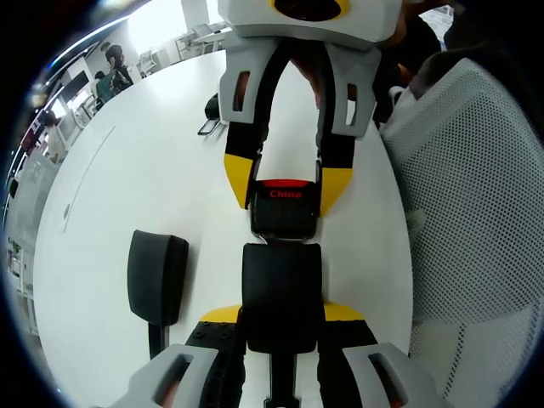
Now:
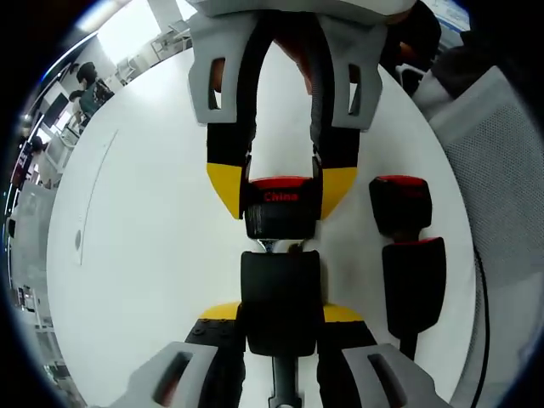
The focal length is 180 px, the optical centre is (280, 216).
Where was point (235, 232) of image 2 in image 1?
[152, 217]
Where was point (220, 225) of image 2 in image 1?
[146, 210]
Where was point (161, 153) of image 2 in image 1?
[132, 151]
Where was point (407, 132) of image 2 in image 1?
hidden
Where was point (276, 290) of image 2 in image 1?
moved
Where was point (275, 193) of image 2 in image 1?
moved
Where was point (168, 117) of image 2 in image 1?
[147, 123]
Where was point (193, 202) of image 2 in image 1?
[137, 192]
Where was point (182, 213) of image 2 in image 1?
[129, 199]
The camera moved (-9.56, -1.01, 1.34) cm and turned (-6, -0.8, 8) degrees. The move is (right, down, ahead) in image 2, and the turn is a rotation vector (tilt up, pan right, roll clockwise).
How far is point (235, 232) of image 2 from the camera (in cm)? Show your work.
Same point in image 1: (152, 217)
Lens distortion: too large to triangulate
Depth ≈ 14.5 cm
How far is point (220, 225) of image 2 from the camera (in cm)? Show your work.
Same point in image 1: (146, 210)
Lens distortion: too large to triangulate
Depth ≈ 14.7 cm
